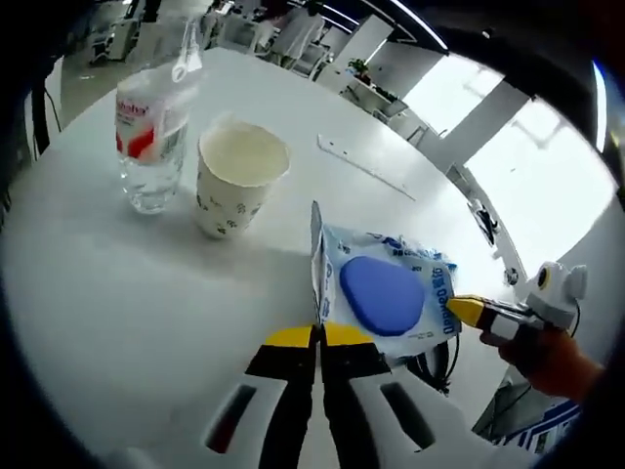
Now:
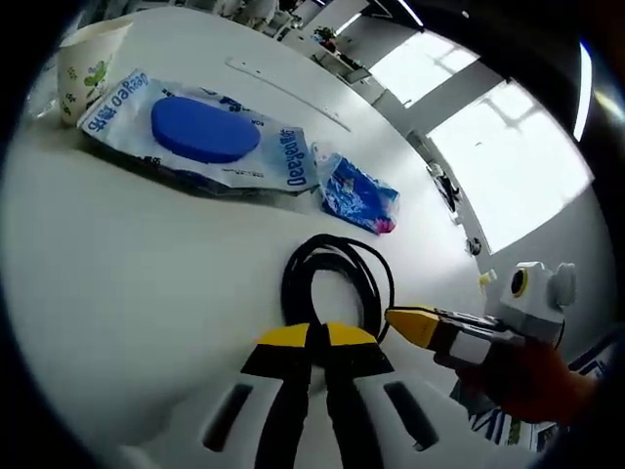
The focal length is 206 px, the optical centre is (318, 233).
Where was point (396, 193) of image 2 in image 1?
[455, 266]
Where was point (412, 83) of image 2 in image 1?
[446, 112]
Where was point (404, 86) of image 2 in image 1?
[439, 116]
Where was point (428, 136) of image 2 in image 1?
[465, 166]
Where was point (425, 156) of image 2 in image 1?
[464, 189]
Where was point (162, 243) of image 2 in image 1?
hidden
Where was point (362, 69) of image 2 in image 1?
[398, 101]
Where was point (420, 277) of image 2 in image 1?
hidden
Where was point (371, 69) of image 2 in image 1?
[405, 99]
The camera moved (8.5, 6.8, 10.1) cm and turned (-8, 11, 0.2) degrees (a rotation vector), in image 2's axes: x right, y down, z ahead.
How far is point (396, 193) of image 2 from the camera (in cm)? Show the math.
Match in image 1: (455, 266)
Lens distortion: too large to triangulate
Depth by eye ≈ 28.1 cm
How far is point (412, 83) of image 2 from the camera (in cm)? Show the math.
Match in image 1: (446, 112)
Lens distortion: too large to triangulate
Depth by eye ≈ 248.0 cm
